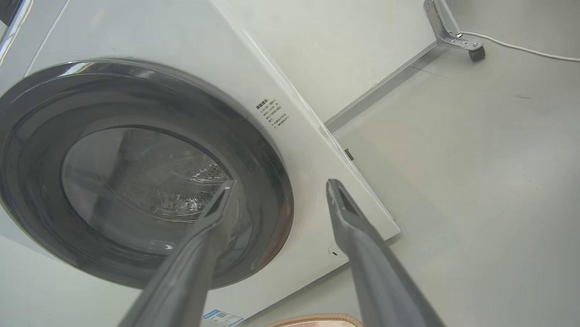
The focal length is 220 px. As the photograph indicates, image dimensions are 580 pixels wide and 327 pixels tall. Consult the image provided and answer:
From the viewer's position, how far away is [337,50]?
0.875 metres

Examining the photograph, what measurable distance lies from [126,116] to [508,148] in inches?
31.54

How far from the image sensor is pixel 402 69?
3.097 feet

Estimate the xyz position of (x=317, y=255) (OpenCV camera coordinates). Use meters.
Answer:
(0.067, 0.184, 0.559)

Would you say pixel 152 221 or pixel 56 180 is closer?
pixel 56 180

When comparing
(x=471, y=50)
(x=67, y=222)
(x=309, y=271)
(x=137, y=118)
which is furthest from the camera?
(x=471, y=50)

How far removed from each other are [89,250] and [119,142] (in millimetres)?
261

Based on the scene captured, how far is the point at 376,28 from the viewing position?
2.762ft

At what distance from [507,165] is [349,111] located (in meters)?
0.680

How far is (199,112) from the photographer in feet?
1.051

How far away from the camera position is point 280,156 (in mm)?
388

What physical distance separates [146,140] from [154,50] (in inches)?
5.65

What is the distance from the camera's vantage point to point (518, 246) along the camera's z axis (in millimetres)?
409

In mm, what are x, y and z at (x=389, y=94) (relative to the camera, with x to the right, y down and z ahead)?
(459, -406, 1038)

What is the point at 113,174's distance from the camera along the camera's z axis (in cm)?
40.7

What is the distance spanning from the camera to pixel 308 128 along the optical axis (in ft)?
1.225

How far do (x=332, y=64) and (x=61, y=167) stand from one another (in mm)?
899

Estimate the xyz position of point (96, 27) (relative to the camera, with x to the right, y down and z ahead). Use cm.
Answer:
(-24.3, -19.3, 26.7)

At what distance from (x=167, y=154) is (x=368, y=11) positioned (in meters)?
0.873

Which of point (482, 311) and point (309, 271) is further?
point (309, 271)

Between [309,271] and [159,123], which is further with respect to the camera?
[309,271]

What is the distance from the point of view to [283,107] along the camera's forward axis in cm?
35.0

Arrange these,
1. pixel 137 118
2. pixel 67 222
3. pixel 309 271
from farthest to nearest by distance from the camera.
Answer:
pixel 309 271, pixel 67 222, pixel 137 118
